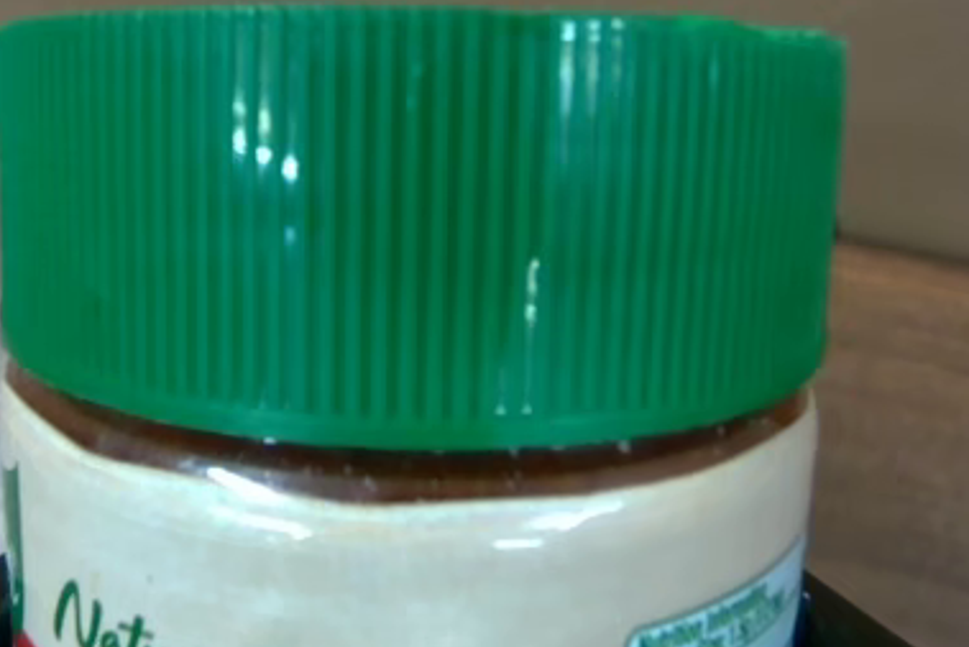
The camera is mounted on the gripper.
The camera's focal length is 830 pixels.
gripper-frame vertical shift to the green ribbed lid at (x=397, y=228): Up by 50 mm
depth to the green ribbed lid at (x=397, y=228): 54 mm
